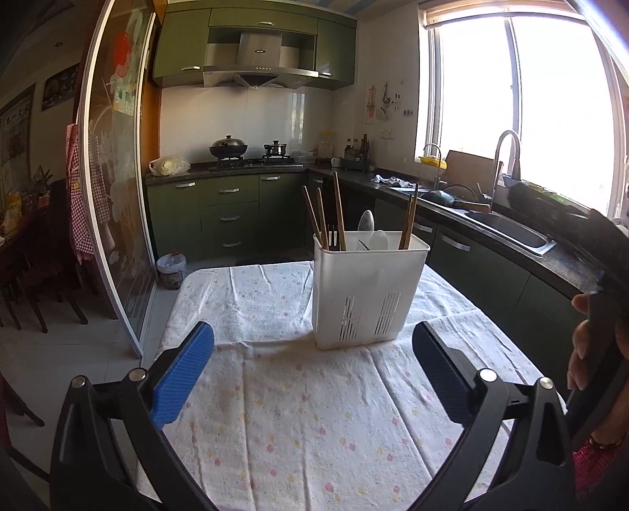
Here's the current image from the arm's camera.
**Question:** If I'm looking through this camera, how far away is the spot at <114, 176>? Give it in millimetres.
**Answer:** approx. 904 mm

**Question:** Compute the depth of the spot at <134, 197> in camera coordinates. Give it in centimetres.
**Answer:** approx. 123.4 cm

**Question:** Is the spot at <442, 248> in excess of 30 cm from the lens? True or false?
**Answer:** true

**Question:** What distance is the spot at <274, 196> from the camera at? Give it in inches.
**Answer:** approx. 73.0 in

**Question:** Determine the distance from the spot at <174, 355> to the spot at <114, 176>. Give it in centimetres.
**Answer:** approx. 137.0 cm

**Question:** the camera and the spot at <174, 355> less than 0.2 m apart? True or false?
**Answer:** true

